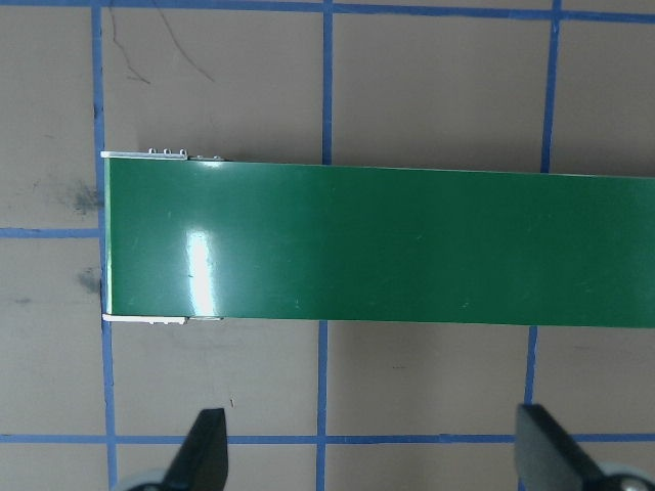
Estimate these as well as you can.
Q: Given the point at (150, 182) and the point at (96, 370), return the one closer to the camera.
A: The point at (150, 182) is closer to the camera.
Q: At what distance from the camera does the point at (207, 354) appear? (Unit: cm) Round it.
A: Depth: 53 centimetres.
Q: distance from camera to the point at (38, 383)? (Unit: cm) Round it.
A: 53 centimetres or so.
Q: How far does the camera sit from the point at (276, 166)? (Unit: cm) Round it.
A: The camera is 45 centimetres from the point at (276, 166).
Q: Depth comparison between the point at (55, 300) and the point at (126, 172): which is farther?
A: I'd go with the point at (55, 300).
